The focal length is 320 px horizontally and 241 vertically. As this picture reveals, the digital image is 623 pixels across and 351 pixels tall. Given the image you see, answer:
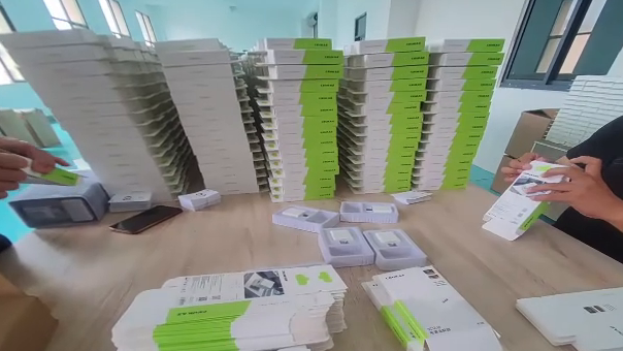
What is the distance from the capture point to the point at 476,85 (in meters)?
0.855

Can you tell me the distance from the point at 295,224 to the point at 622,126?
32.34 inches

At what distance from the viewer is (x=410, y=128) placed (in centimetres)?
88.0

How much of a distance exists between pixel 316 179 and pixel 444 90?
42.0 centimetres

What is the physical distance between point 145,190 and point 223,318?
69.7 cm

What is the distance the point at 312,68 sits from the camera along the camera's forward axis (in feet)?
2.520

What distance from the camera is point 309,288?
38.1cm

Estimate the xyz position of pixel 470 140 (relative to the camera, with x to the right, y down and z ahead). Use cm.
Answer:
(43.0, -11.9, 90.4)

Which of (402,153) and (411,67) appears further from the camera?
(402,153)

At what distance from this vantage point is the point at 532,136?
2.235m

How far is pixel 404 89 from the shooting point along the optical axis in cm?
84.4

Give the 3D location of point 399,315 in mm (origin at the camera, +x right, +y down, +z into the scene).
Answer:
(116, 242, 371)

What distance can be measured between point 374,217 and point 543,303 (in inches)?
16.46

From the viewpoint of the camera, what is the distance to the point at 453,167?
94.5cm

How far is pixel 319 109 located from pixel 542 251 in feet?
2.063

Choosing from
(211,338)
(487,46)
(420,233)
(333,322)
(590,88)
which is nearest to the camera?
(211,338)

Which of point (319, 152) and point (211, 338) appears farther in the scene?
point (319, 152)

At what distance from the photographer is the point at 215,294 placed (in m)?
0.368

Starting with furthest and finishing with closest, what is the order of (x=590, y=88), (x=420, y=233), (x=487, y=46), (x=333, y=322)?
(x=590, y=88)
(x=487, y=46)
(x=420, y=233)
(x=333, y=322)

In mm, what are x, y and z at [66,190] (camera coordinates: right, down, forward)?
(-574, 53, 808)

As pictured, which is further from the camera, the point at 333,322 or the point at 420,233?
the point at 420,233

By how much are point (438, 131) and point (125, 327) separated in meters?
0.874

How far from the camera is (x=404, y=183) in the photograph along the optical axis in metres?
0.950
